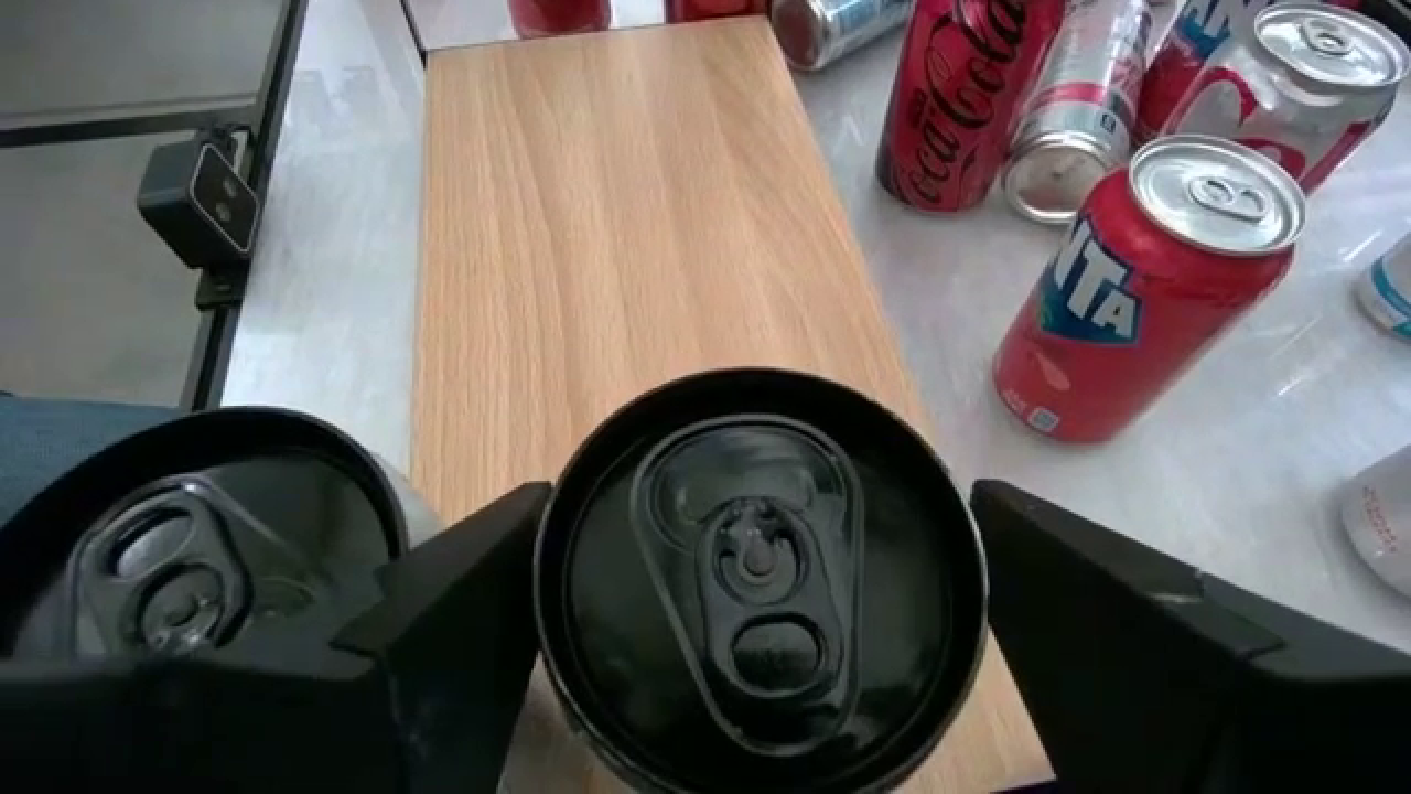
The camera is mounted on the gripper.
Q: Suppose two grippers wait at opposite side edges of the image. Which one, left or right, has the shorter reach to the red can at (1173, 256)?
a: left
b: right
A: b
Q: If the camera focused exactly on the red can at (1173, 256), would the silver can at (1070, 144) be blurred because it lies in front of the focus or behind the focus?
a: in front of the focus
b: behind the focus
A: b
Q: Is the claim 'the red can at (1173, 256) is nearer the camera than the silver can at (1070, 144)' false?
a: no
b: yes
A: a
